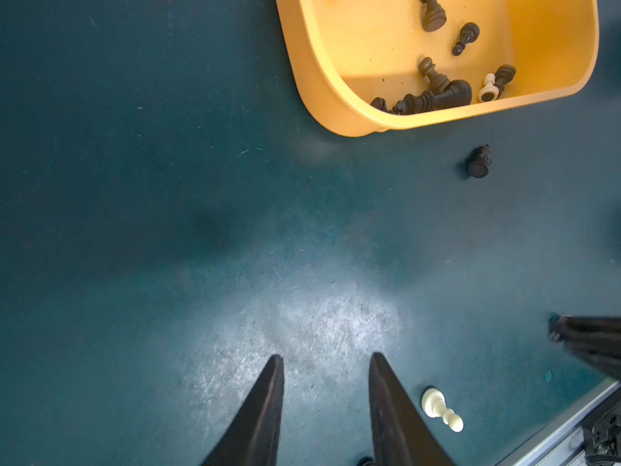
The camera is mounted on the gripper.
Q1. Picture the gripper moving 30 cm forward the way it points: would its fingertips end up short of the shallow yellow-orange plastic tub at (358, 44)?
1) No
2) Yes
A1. 1

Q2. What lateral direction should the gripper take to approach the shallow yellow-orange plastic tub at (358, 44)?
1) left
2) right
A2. 2

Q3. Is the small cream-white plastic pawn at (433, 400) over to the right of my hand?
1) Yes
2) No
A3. 1

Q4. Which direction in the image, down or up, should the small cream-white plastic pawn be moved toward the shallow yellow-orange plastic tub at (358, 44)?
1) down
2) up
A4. 2

